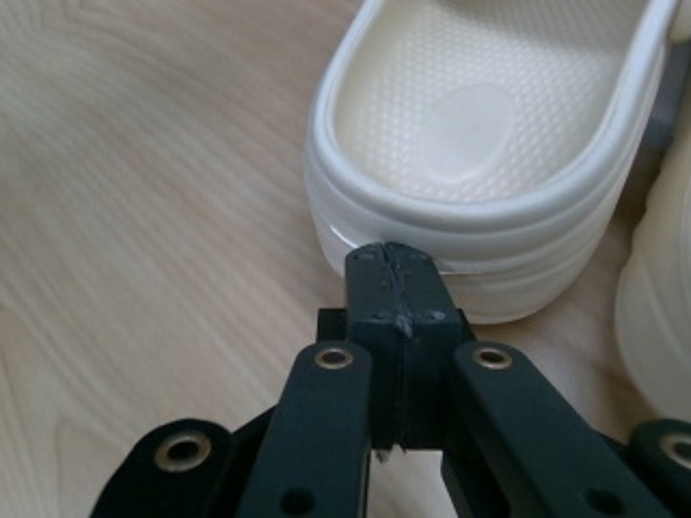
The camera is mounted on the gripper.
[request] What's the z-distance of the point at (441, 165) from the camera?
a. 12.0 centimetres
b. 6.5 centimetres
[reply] a. 12.0 centimetres
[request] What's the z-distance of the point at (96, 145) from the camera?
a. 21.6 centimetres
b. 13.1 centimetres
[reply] a. 21.6 centimetres
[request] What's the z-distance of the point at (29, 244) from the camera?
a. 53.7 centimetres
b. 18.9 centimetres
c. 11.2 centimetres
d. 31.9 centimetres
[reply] b. 18.9 centimetres
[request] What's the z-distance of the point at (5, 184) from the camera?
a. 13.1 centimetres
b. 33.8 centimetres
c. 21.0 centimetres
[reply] c. 21.0 centimetres
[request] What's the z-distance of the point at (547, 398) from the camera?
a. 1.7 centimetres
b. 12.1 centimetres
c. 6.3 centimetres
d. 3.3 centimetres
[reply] c. 6.3 centimetres
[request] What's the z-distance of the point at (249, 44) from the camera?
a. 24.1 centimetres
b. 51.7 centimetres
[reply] a. 24.1 centimetres
